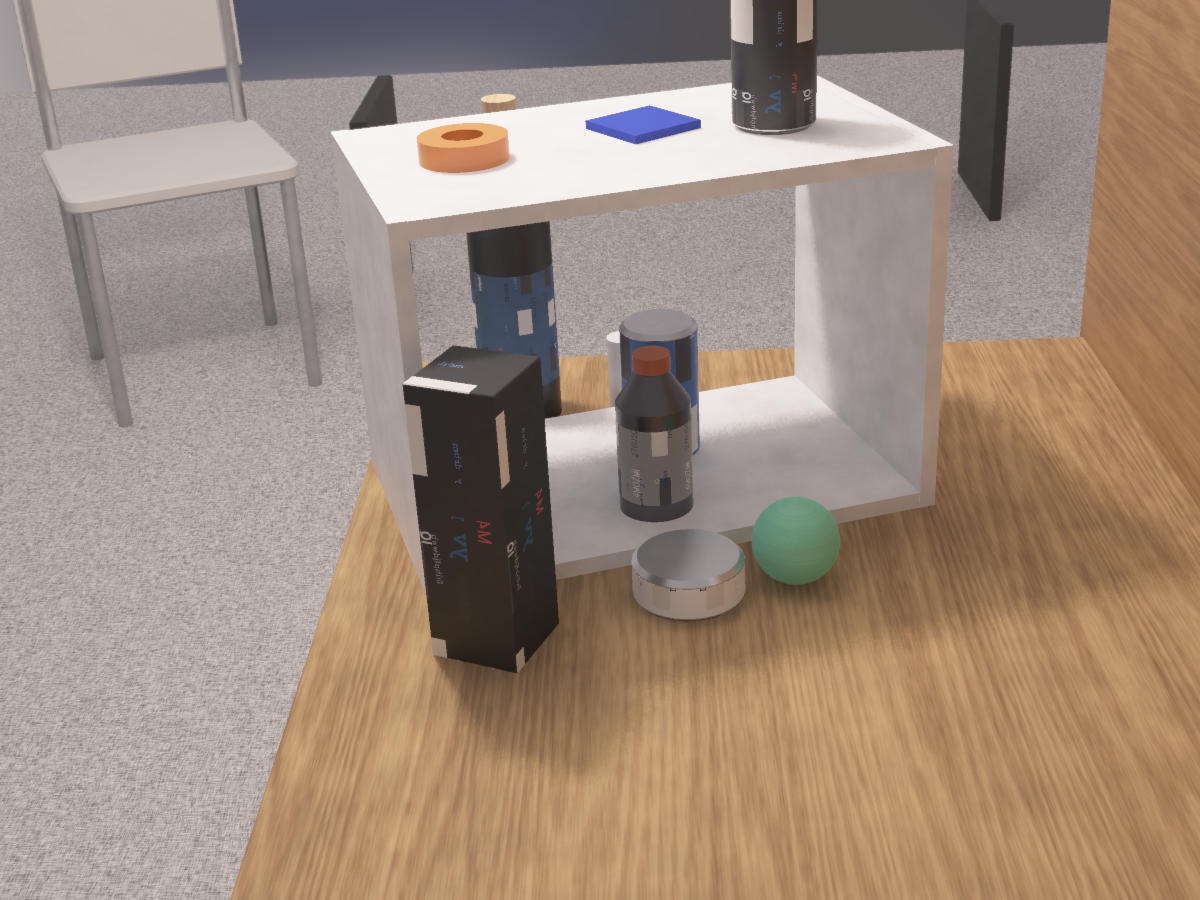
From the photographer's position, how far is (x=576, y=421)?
4.775 feet

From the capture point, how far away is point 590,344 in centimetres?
334.9

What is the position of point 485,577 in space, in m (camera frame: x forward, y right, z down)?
(1.093, -0.079, 0.088)

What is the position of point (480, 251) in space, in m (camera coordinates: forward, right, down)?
(1.410, -0.106, -0.176)

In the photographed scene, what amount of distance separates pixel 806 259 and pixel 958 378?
0.684 ft

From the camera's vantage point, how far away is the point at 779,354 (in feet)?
5.271

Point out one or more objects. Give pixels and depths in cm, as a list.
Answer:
- ball (795, 540): 116.9 cm
- bottle (654, 440): 124.6 cm

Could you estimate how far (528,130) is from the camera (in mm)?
1272

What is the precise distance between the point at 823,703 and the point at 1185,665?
253 mm

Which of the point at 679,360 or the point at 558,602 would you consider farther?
the point at 679,360

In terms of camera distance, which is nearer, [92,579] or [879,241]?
[879,241]

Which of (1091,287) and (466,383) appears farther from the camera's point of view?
(1091,287)

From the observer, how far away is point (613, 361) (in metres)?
1.484

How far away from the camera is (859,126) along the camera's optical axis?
48.65 inches

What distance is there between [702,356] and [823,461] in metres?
0.286

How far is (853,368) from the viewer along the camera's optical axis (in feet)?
4.552

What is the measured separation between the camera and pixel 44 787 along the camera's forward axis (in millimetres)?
2086

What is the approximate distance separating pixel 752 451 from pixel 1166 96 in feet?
1.495
